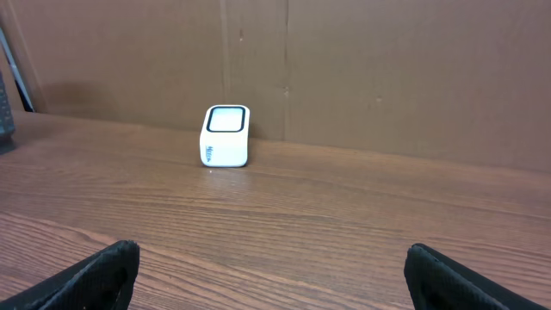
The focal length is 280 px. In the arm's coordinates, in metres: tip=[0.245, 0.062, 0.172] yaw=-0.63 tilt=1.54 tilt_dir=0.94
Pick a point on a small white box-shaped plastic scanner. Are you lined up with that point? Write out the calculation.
Small white box-shaped plastic scanner: pixel (225, 133)
Going straight down, the gripper lands: below the picture
Gap right in the picture ≈ -0.091 m
Gap up in the picture ≈ 0.418 m
Picture right, in the arm's axes = (cos(yaw), sin(yaw)) = (cos(-0.63), sin(-0.63)) = (0.808, -0.589)
Picture up, in the arm's axes = (-sin(yaw), cos(yaw)) = (0.589, 0.808)
Move = gap right * picture right + gap up * picture up = -0.091 * (0.808, -0.589) + 0.418 * (0.589, 0.808) = (0.173, 0.391) m
Goal = tip + move = (0.245, 0.062) + (0.173, 0.391) = (0.418, 0.453) m
Length of the move = sqrt(0.173^2 + 0.391^2) = 0.428 m
Lined up (within 0.02 m)? 0.428 >= 0.02, so no
